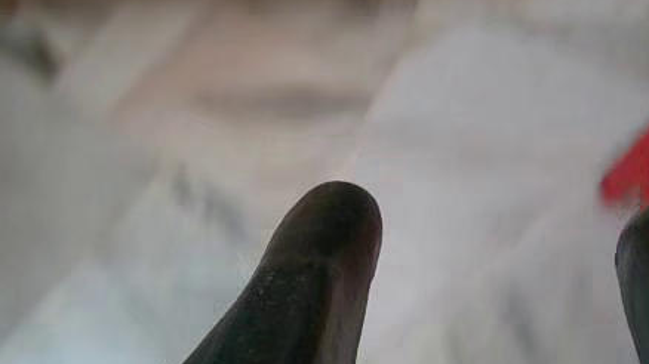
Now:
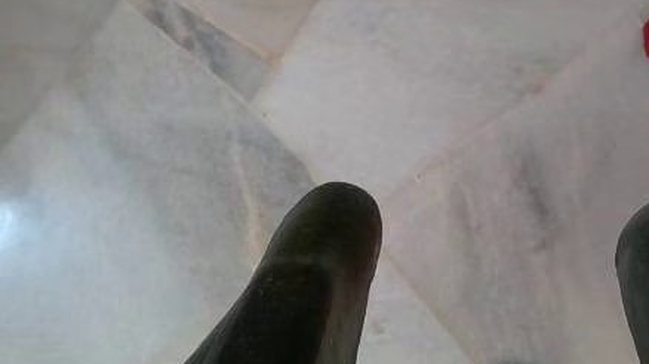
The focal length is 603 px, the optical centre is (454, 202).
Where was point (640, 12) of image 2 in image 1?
[597, 169]
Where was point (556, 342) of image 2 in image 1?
out of view
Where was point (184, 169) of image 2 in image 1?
[197, 324]
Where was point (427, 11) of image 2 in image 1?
[415, 178]
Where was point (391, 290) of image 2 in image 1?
out of view
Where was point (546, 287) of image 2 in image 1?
out of view
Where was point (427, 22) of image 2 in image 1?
[416, 187]
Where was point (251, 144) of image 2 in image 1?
hidden
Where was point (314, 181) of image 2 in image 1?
hidden
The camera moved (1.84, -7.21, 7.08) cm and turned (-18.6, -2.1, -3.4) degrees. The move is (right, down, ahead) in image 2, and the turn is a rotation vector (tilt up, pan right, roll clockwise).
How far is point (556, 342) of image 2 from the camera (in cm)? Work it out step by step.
Match in image 1: out of view, so can't triangulate
Depth by eye ≈ 64.4 cm
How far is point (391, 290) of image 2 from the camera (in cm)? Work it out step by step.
Match in image 1: out of view, so can't triangulate
Depth by eye ≈ 65.1 cm
